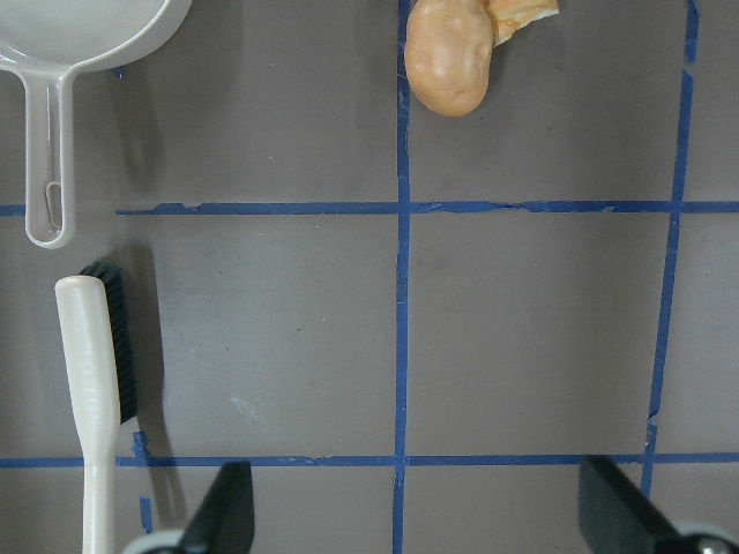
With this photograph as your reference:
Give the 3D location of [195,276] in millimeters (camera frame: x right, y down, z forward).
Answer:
(-154, -2, 472)

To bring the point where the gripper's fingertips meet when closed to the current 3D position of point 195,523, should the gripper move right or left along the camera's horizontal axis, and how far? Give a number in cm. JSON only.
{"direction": "left", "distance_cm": 5.0}

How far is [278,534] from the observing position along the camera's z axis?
521 mm

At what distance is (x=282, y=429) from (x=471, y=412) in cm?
17.7

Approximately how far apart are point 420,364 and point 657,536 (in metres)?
0.380

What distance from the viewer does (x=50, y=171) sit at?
388 mm

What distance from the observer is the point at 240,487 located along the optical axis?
13.4 cm

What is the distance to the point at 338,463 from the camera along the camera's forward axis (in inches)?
19.96

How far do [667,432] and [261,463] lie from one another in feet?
1.260

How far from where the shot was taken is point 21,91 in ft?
1.453

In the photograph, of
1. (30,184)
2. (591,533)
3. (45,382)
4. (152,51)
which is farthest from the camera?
(45,382)

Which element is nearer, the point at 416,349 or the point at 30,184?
the point at 30,184

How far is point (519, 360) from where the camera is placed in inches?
19.21

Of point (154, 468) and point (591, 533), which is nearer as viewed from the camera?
point (591, 533)

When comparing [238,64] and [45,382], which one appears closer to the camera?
[238,64]

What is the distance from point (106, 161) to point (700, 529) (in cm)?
65.0

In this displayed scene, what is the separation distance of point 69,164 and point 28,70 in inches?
2.81

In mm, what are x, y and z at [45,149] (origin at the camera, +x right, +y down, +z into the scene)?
(-234, -93, 384)

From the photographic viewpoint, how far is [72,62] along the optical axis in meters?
0.436

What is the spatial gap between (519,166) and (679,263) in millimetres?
168

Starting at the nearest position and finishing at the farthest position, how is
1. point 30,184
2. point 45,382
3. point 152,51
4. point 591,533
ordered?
1. point 591,533
2. point 30,184
3. point 152,51
4. point 45,382

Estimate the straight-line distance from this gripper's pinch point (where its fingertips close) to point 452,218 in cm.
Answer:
32.6

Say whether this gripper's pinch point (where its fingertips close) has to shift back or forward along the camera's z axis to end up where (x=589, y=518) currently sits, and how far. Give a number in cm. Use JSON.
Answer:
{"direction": "back", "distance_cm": 2.2}

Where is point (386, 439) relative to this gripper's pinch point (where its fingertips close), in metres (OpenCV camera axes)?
(0.003, 0.093, 0.342)

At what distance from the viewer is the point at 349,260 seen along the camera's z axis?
18.47 inches

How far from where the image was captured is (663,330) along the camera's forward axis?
483 mm

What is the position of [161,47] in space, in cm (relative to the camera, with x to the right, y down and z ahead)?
(-17.0, -18.8, 43.4)
